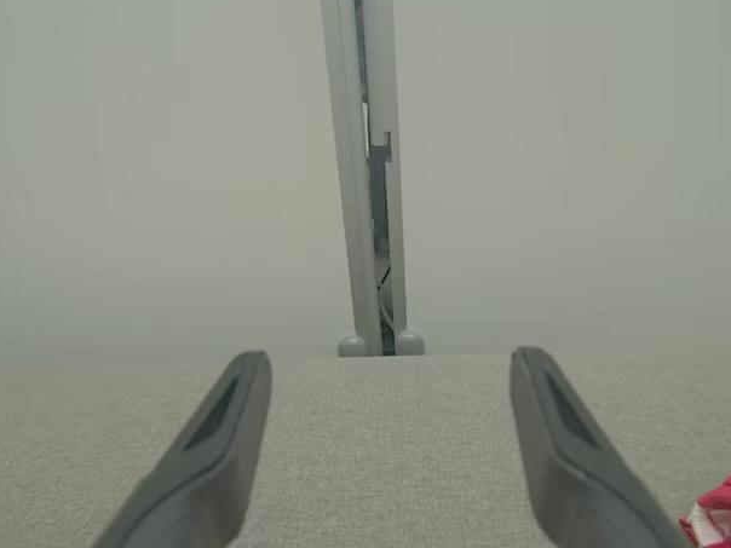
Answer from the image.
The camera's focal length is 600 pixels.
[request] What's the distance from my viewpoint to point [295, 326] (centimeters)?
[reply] About 80.1 cm from the camera.
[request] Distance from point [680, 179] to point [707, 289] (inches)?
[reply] Straight line: 6.0 in.
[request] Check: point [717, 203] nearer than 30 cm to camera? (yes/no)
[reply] No.
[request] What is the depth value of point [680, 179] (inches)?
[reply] Roughly 27.4 in from the viewpoint.
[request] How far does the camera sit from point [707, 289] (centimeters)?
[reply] The depth is 74.2 cm.
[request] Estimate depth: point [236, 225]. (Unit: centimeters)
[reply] Its depth is about 75.5 cm.
